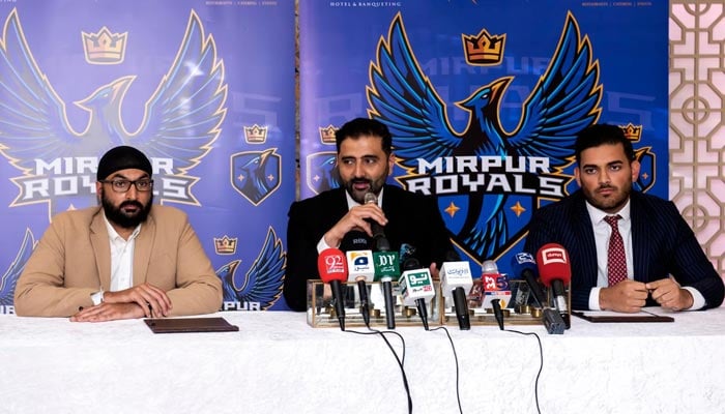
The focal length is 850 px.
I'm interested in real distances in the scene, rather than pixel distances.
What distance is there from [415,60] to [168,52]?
1263mm

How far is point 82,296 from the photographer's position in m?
3.02

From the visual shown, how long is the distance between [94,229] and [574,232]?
2.03 meters

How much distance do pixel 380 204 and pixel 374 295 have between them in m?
1.29

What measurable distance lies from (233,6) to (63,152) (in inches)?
44.1

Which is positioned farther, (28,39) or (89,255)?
(28,39)

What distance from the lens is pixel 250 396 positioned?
2234 millimetres

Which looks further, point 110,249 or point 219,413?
point 110,249

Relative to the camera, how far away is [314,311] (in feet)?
8.30

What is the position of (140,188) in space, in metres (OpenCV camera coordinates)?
(-0.93, -0.08, 3.56)

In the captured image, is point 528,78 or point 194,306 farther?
point 528,78

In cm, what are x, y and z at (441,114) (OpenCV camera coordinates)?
(41, -48, 443)

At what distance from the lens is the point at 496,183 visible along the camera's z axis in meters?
4.43

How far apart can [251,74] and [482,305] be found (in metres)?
2.19

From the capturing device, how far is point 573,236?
3576 millimetres

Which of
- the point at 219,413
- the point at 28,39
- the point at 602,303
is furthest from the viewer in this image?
the point at 28,39

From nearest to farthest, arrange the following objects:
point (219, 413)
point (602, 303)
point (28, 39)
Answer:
point (219, 413)
point (602, 303)
point (28, 39)

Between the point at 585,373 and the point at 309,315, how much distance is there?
2.73 feet

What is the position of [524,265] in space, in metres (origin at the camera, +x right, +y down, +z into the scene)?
(0.51, 0.18, 2.68)

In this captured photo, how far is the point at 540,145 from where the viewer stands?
4449 millimetres

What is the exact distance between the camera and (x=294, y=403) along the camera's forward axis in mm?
2248

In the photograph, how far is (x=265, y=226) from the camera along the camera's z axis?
434 cm

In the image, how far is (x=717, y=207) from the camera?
15.3ft
